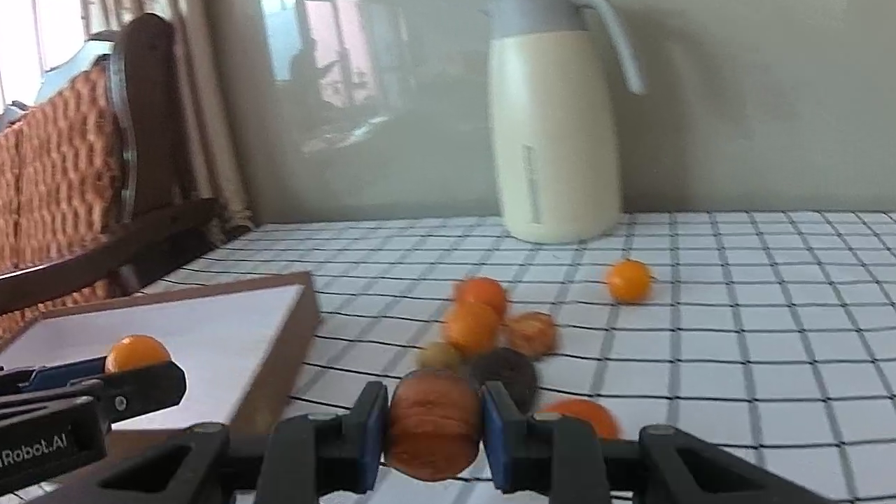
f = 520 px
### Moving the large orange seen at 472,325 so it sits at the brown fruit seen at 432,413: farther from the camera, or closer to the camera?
Closer

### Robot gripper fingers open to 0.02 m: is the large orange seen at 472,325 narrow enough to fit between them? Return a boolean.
False

